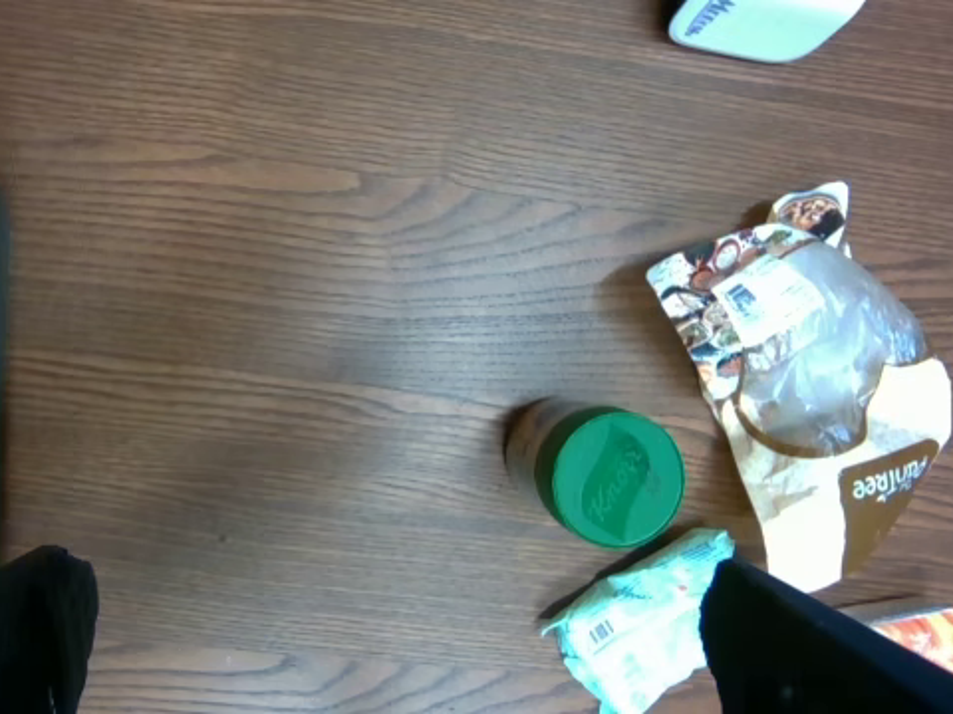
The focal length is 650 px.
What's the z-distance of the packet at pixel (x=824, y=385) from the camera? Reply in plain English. Depth: 35.8 cm.
